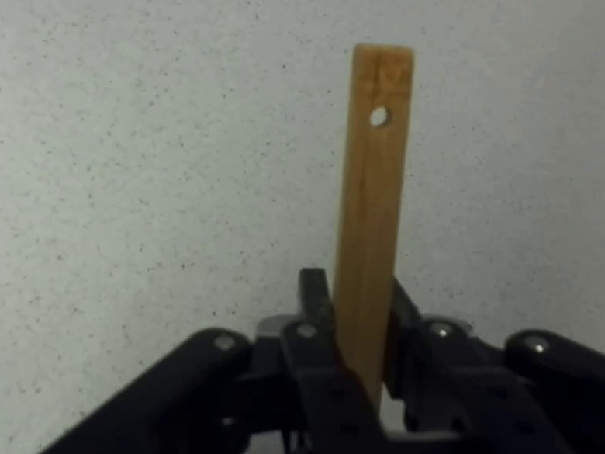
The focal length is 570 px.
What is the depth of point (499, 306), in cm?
37.0
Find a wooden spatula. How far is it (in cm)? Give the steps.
Position in the image: (373, 178)
Edge pixels: (339, 222), (398, 227)
Size in pixels = √((398 − 339)² + (227 − 222)²) = 59 px
Actual size ≈ 1.4 cm
Depth = focal length × actual size ÷ size in pixels = 570 × 1.4 ÷ 59 = 13.5 cm
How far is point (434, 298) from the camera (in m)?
0.353
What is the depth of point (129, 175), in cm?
29.8
